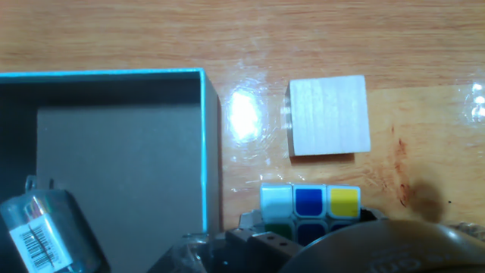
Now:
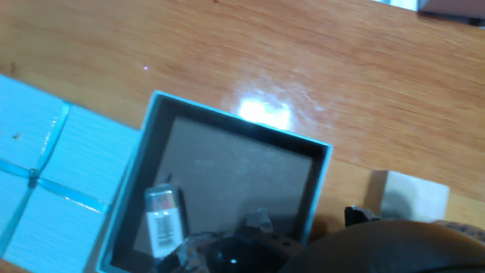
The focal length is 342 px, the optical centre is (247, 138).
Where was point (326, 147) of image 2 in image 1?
[198, 73]
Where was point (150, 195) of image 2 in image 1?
[9, 208]
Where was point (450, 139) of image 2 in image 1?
[361, 28]
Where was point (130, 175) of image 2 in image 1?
out of view
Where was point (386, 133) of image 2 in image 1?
[288, 47]
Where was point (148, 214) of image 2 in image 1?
[11, 232]
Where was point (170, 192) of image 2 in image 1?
[35, 197]
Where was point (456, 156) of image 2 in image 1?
[374, 46]
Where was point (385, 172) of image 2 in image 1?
[288, 87]
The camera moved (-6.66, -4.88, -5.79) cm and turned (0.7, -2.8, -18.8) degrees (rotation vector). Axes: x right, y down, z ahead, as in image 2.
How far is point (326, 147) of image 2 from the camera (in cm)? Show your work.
Match in image 1: (198, 73)
Lens distortion: small
With the camera's turn undone = (198, 73) rotated by (-0.7, 2.8, 18.8) degrees = (237, 68)
Disparity in x = 237 - 326 = -89 px
Pixels from centre = 237 - 247 = -10 px
Depth = (focal length * move right - pixels from centre * move ahead) / disparity = (342 * (-6.66) - (-10) * (-5.79)) / (-89) = (-2277.72 - 57.9) / (-89) = -2335.62 / (-89) = 26.2 cm
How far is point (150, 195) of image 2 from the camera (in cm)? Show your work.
Match in image 1: (9, 208)
Lens distortion: small
With the camera's turn undone = (9, 208) rotated by (-0.7, 2.8, 18.8) degrees = (22, 135)
Disparity in x = 22 - 150 = -128 px
Pixels from centre = 22 - 247 = -225 px
Depth = (focal length * move right - pixels from centre * move ahead) / disparity = (342 * (-6.66) - (-225) * (-5.79)) / (-128) = (-2277.72 - 1302.75) / (-128) = -3580.47 / (-128) = 28.0 cm
